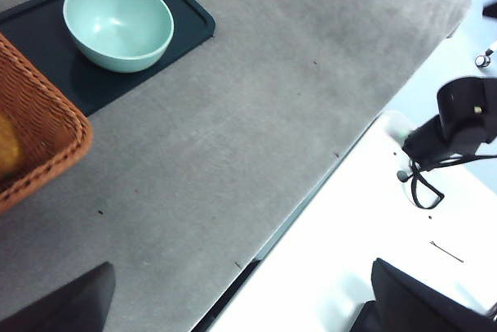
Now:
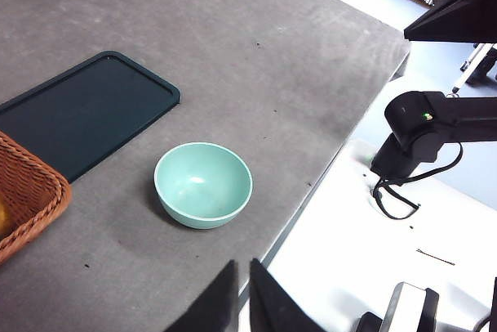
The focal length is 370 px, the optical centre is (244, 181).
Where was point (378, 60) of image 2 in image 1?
[433, 18]
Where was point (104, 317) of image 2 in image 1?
[115, 269]
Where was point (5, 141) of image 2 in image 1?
[20, 61]
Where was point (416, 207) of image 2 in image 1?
[441, 196]
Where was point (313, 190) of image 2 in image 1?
[340, 162]
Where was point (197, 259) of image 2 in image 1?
[213, 221]
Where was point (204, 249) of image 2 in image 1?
[221, 211]
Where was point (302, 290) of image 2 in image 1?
[312, 268]
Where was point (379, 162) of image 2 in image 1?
[413, 142]
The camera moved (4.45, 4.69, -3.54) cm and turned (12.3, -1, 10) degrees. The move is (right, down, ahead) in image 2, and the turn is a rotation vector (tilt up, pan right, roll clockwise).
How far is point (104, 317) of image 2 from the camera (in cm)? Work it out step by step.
Same point in image 1: (115, 269)
Lens distortion: small
Without the rotation = (115, 269) rotated by (-12.3, 1, -10) degrees = (137, 381)
Disparity in y = 381 - 317 = 64 px
Pixels from centre = 381 - 181 = 200 px
Depth = (focal length · move down - pixels from centre · move ahead) / disparity = (370 · 4.69 - 200 · (-3.54)) / 64 = (1735.3 - (-708)) / 64 = 2443.3 / 64 = 38.2 cm
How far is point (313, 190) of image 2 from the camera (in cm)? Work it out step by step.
Same point in image 1: (340, 162)
Lens distortion: small
Without the rotation = (340, 162) rotated by (-12.3, 1, -10) degrees = (350, 224)
Disparity in x = 350 - 313 = 37 px
Pixels from centre = 350 - 244 = 106 px
Depth = (focal length · move right - pixels from centre · move ahead) / disparity = (370 · 4.45 - 106 · (-3.54)) / 37 = (1646.5 - (-375.24)) / 37 = 2021.74 / 37 = 54.6 cm
